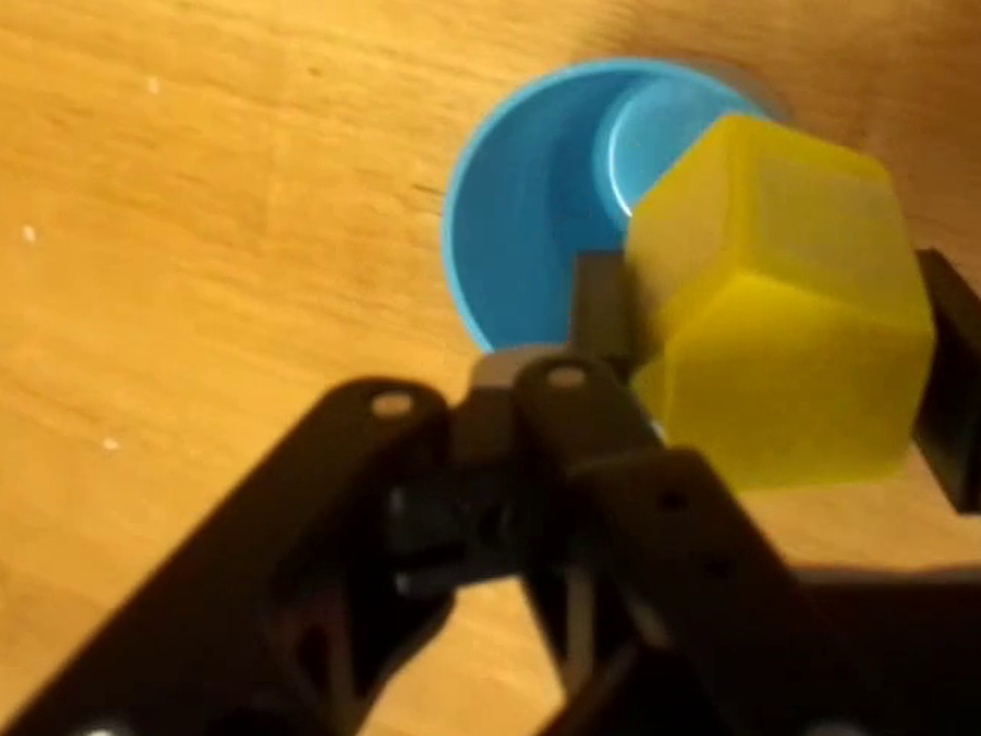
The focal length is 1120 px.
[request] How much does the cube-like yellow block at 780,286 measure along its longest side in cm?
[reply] 5.3
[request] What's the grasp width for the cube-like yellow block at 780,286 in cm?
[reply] 3.7
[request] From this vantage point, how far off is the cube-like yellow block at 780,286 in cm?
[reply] 13.6
